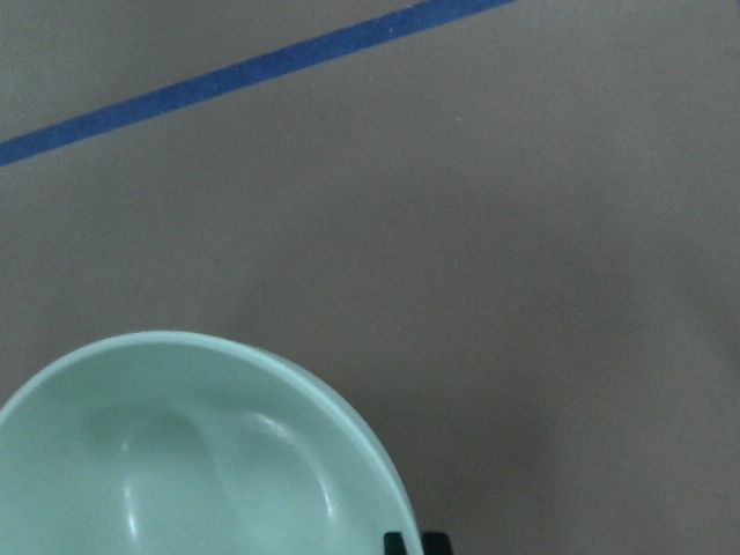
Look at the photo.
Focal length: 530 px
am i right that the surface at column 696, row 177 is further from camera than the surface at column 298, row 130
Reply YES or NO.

NO

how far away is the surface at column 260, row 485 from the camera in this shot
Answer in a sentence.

The z-distance from the camera to the surface at column 260, row 485 is 7.4 inches.

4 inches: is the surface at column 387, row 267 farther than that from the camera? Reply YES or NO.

YES

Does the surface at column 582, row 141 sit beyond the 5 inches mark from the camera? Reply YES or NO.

YES

